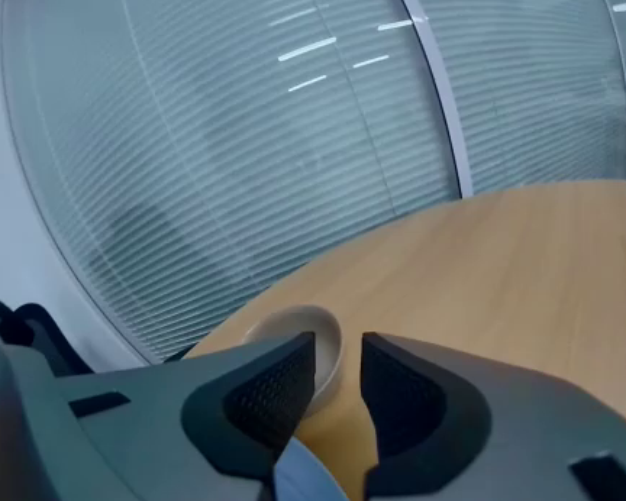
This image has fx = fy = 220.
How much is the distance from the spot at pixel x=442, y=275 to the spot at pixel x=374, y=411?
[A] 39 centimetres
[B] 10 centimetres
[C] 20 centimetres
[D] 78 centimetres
C
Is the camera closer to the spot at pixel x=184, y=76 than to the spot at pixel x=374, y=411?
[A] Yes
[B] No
B
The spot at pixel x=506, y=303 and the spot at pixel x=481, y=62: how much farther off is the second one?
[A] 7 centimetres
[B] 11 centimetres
B
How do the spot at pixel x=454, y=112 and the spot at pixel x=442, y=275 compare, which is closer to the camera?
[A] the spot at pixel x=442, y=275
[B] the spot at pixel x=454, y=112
A
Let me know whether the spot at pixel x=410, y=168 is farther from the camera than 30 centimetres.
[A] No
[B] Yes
B
